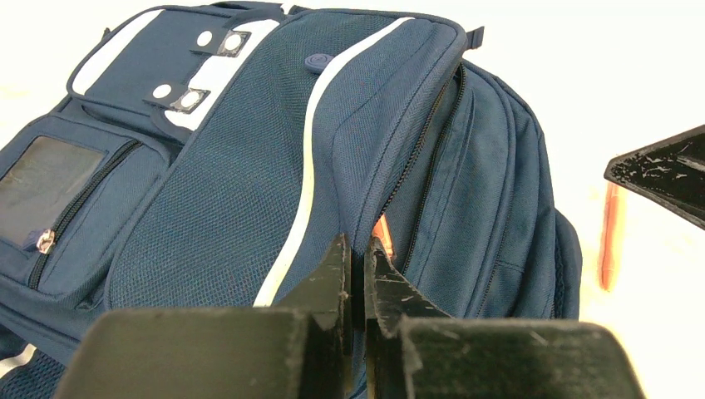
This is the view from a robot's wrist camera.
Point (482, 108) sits 23 centimeters from the camera.
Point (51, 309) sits 21 centimeters from the camera.
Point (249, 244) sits 18 centimeters from the camera.
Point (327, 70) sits 19 centimeters from the camera.
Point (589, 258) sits 30 centimeters from the camera.
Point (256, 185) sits 19 centimeters from the camera.
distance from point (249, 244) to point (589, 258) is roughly 27 centimeters
